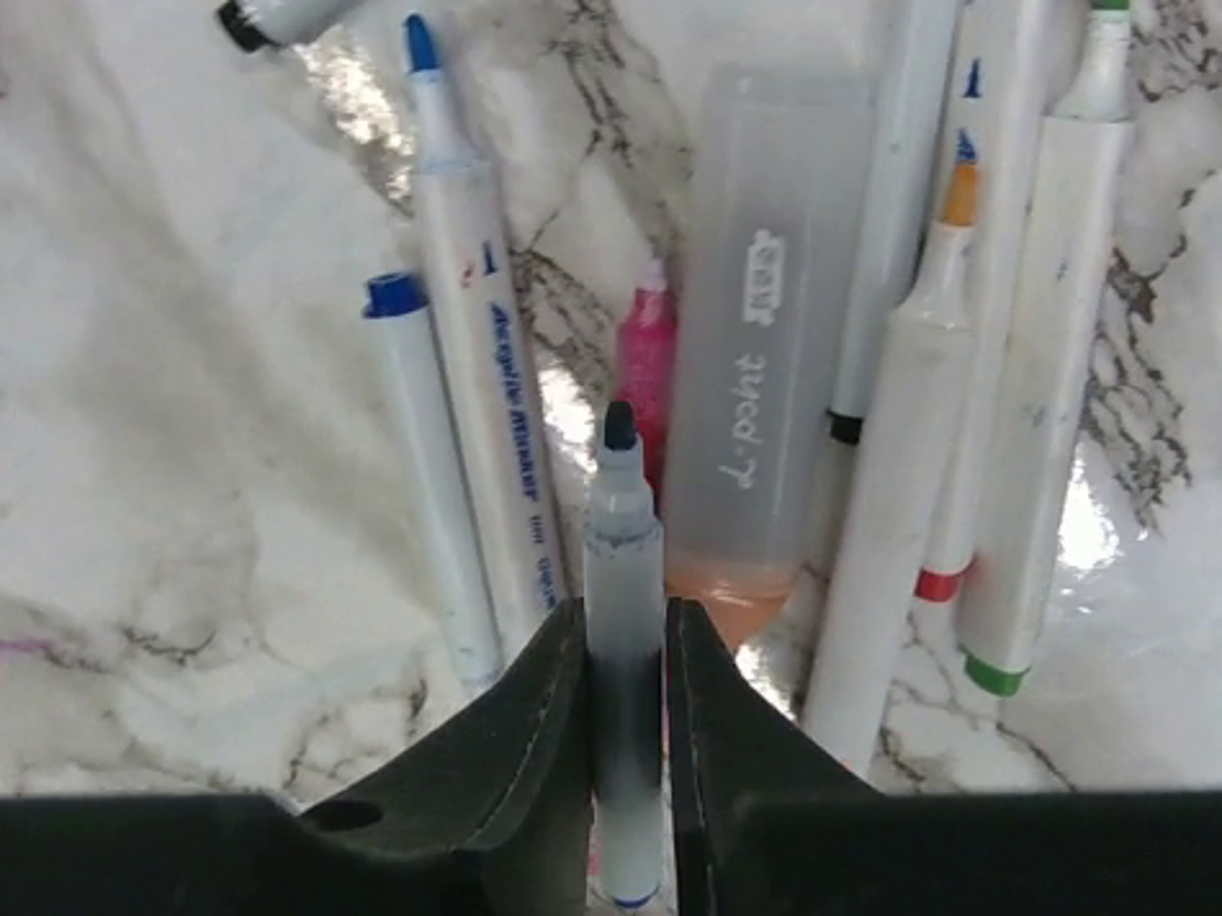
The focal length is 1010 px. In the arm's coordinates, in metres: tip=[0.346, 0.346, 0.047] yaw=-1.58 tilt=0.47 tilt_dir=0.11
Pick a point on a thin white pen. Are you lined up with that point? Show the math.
Thin white pen: pixel (623, 549)
Spot straight below the gripper: (632, 622)
Offset right in the picture ≈ 0.002 m
Offset up in the picture ≈ 0.024 m
Picture right, in the arm's axes = (cos(yaw), sin(yaw)) = (cos(-1.58), sin(-1.58)) = (-0.009, -1.000)
Picture up, in the arm's axes = (-sin(yaw), cos(yaw)) = (1.000, -0.009)
Move = offset right * picture right + offset up * picture up = 0.002 * (-0.009, -1.000) + 0.024 * (1.000, -0.009) = (0.024, -0.002) m
Target = tip + move = (0.346, 0.346) + (0.024, -0.002) = (0.370, 0.344) m
Length of the move = sqrt(0.024^2 + (-0.002)^2) = 0.024 m
Lined up (within 0.02 m)? 0.024 >= 0.02, so no
